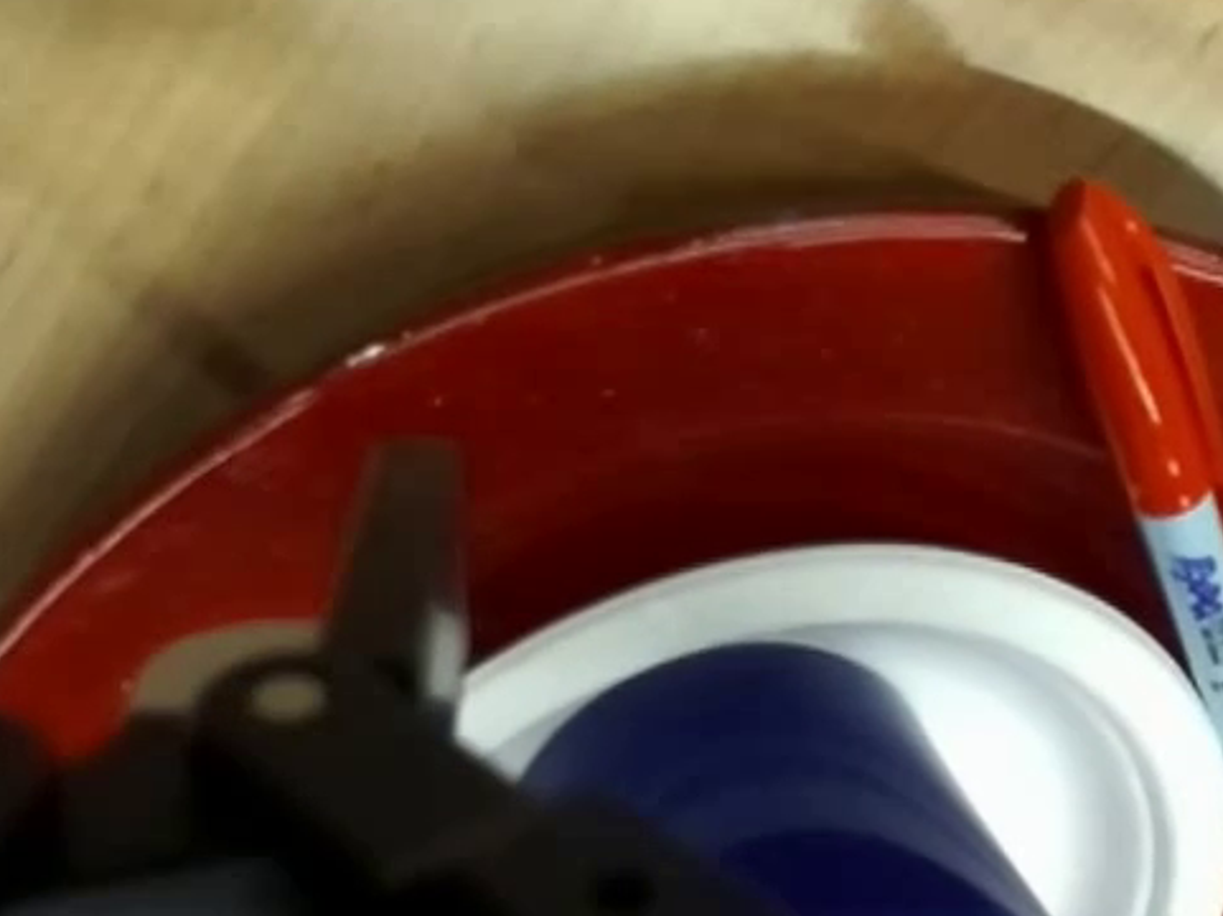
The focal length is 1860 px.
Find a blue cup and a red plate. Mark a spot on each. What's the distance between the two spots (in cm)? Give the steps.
Blue cup: pixel (756, 744), depth ≈ 24.0 cm
Red plate: pixel (769, 388), depth ≈ 22.2 cm
Difference in the image plane ≈ 4.7 cm
Depth difference = 24.0 - 22.2 = 1.8 cm
Distance = sqrt(difference in the image plane^2 + depth difference^2) = sqrt(4.7^2 + 1.8^2) = 5.0 cm
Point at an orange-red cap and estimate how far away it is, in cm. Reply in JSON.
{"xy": [1117, 286], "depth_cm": 21.3}
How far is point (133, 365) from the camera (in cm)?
22.1
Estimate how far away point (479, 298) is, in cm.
20.5
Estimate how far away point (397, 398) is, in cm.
20.7
